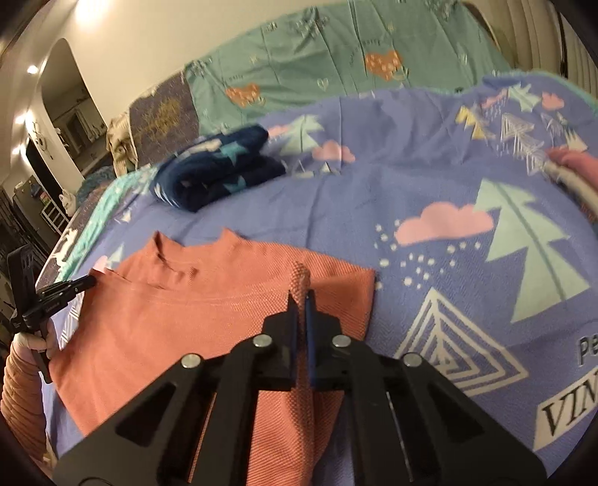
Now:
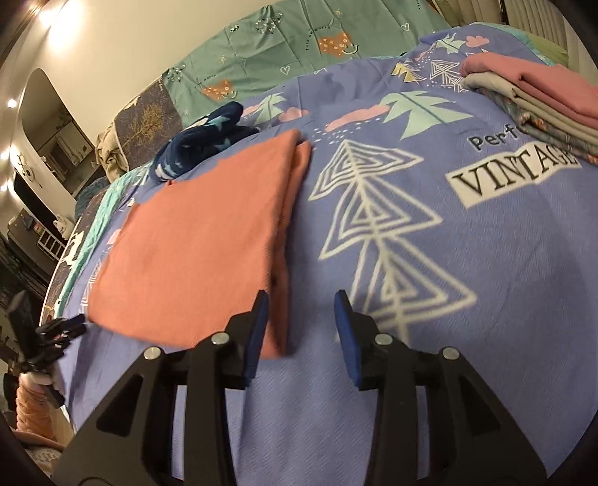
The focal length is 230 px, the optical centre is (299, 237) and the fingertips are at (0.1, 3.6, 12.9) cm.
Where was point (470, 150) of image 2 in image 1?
[573, 363]
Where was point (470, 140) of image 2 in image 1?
[579, 343]
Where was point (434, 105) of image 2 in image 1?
[550, 245]
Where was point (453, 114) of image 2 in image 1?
[572, 279]
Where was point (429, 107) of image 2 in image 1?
[546, 246]
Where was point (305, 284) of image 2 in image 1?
out of view
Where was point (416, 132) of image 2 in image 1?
[532, 311]
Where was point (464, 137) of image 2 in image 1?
[575, 338]
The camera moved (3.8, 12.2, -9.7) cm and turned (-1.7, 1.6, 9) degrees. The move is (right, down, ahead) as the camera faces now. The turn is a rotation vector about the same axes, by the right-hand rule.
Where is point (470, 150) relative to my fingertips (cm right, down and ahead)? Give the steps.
Same point in image 1: (573, 363)
Lens distortion: too large to triangulate
Depth by eye ~ 14.2 cm
Right of the camera ~ 14.2 cm
Down from the camera ~ -7.3 cm
Offset = (right, down, depth) - fingertips = (14.2, -7.3, 14.2) - (0.1, 3.6, 12.9) = (14.1, -10.9, 1.3) cm
Between the fingers? no
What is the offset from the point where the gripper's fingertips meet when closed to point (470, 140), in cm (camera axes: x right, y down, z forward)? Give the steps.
Same point in image 1: (579, 343)
Lens distortion: too large to triangulate
Depth by eye ~ 14.5 cm
Right of the camera ~ 14.8 cm
Down from the camera ~ -8.4 cm
Offset = (right, down, depth) - fingertips = (14.8, -8.4, 14.5) - (0.1, 3.6, 12.9) = (14.7, -12.0, 1.6) cm
Between the fingers? no
